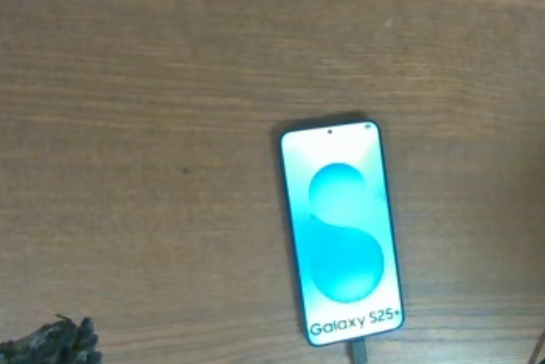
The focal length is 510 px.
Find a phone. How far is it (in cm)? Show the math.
Location: (329, 153)
Edges: (328, 126), (356, 338)
Span in pixels = √((356 − 328)² + (338 − 126)²) = 214 px
Real span ≈ 15.6 cm
Distance = focal length × real span ÷ span in pixels = 510 × 15.6 ÷ 214 = 37.2 cm
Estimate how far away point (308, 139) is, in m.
0.359
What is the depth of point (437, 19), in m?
0.391
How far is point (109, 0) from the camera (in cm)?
33.6
